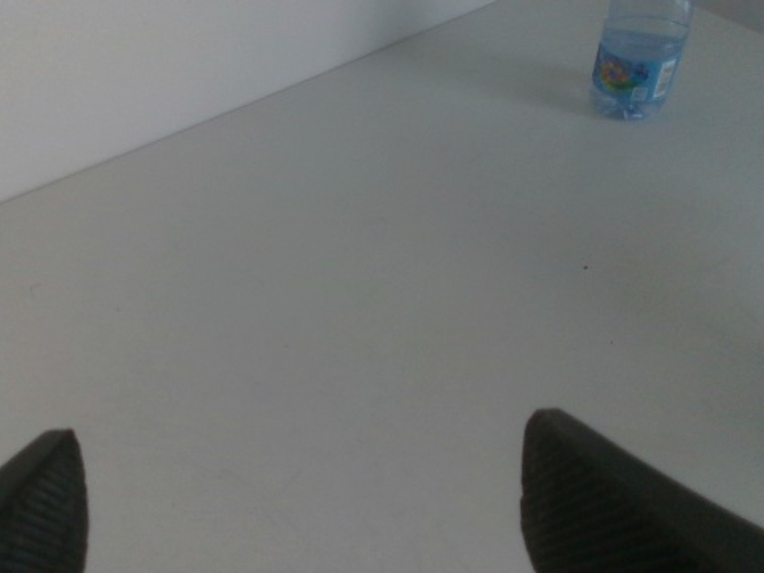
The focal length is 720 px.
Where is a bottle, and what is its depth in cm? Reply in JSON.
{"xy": [647, 24], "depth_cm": 57.3}
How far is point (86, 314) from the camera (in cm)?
53.6
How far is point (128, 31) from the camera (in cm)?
59.0
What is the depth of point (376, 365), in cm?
47.7
